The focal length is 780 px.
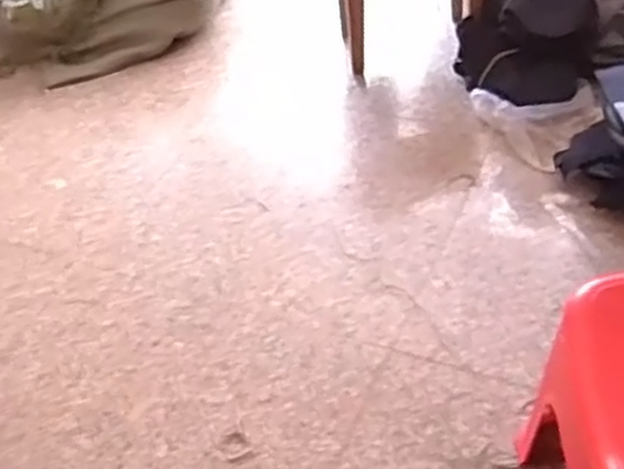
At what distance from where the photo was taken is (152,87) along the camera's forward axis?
68.68 inches

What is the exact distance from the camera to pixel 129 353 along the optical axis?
4.109 feet

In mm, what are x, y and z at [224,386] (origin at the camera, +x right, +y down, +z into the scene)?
(-132, 230, 1185)

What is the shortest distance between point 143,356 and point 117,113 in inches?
25.85

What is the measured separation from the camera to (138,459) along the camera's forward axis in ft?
3.674

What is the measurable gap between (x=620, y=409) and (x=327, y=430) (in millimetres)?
464

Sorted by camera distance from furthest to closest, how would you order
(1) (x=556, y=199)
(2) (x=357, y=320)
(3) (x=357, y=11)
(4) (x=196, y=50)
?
(4) (x=196, y=50) → (3) (x=357, y=11) → (1) (x=556, y=199) → (2) (x=357, y=320)

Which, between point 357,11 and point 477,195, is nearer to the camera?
point 477,195

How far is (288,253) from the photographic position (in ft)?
4.542

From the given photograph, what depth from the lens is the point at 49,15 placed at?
181.0cm

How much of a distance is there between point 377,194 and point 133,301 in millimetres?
486

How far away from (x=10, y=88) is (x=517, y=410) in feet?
4.518

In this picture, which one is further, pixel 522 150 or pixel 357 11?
pixel 357 11

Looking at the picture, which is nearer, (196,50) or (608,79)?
(608,79)

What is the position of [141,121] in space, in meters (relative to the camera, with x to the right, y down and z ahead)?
(-0.362, -0.239, 1.686)

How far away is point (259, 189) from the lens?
150.5 cm

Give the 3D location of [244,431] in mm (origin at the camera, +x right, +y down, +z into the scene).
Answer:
(-96, 281, 1114)

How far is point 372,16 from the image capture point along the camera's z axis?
2.146 m

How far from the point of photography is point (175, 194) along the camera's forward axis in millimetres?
1526

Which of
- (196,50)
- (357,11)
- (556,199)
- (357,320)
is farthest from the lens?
(196,50)

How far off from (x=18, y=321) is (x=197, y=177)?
1.406ft

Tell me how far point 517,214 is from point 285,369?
0.511 metres

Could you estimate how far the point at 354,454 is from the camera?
1071 millimetres
